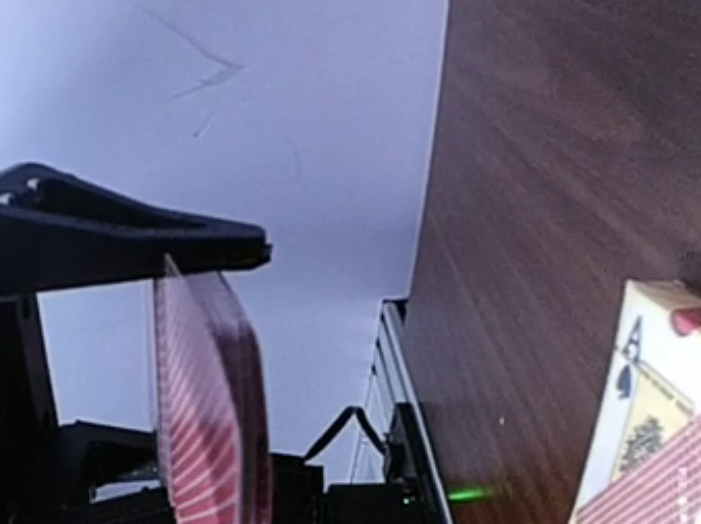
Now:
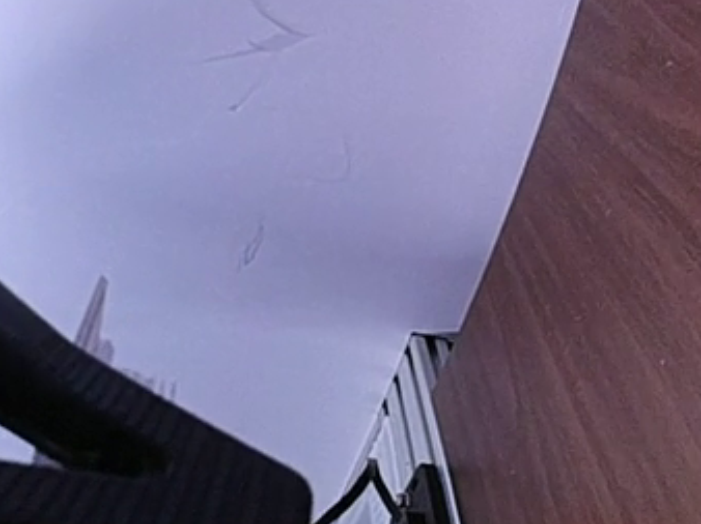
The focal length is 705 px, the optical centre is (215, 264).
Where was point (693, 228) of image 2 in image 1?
[529, 162]
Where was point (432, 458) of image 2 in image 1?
[406, 398]
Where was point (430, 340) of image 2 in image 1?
[400, 305]
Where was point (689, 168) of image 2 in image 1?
[522, 117]
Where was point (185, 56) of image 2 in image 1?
[150, 99]
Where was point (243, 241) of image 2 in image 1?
hidden
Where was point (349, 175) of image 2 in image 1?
[300, 174]
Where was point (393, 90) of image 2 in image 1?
[322, 99]
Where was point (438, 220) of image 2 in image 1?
[383, 201]
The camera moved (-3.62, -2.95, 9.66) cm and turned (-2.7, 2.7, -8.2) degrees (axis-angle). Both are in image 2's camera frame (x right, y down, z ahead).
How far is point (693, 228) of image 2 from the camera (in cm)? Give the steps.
In image 1: (529, 162)
Lens distortion: too large to triangulate
Depth ~ 22.0 cm
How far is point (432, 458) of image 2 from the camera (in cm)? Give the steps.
In image 1: (406, 398)
Lens distortion: too large to triangulate
Depth ~ 44.9 cm
